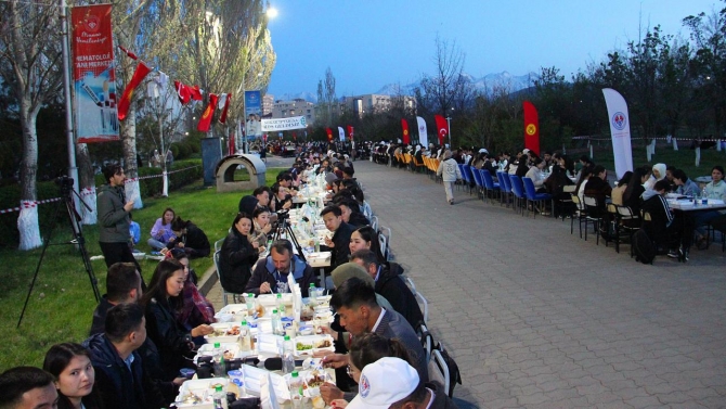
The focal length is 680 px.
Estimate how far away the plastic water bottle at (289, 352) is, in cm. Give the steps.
Endpoints: (285, 335), (289, 373)
Real size: about 28.1 cm
Size in the image = sqrt((289 - 285)^2 + (373 - 335)^2) = 38 px
Depth = focal length * real size / size in the image = 680 * 28.1 / 38 = 502.8 cm
